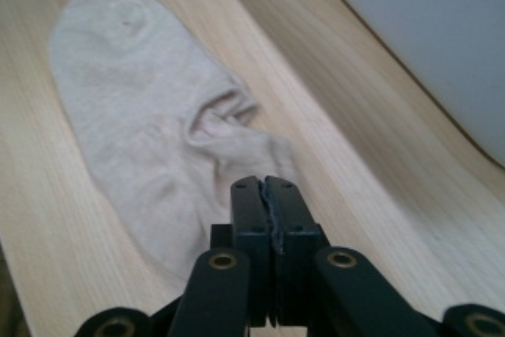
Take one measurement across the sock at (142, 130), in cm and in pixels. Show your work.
True size ≈ 8.9 cm
Edge pixels: (89, 170), (226, 70)
Apparent size = √((226 − 89)² + (170 − 70)²) = 170 px
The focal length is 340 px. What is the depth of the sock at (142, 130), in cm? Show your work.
Distance = focal length × true size / apparent size = 340 × 8.9 / 170 = 17.8 cm
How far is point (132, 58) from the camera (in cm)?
19.3
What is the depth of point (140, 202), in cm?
16.9
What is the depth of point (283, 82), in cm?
17.7
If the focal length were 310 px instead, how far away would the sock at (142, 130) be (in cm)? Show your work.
Distance = focal length × true size / apparent size = 310 × 8.9 / 170 = 16.2 cm
